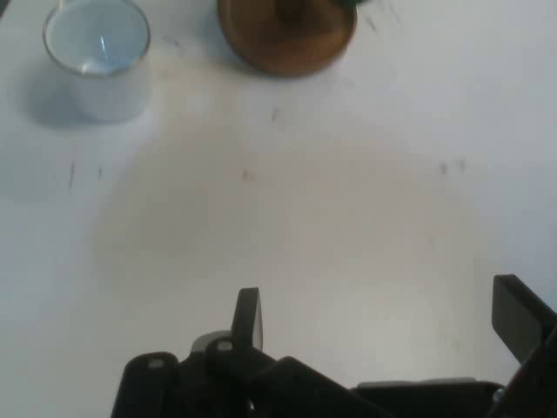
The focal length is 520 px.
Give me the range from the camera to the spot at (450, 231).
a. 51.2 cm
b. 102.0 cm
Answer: a.
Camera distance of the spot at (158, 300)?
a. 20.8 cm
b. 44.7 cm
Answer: b.
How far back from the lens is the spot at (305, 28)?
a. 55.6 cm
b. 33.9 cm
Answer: a.
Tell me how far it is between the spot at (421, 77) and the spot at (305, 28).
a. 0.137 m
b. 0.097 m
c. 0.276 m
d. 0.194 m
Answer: a.
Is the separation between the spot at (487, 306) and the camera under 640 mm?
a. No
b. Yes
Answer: b.
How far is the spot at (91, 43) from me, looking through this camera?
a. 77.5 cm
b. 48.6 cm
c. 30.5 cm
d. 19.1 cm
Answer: b.
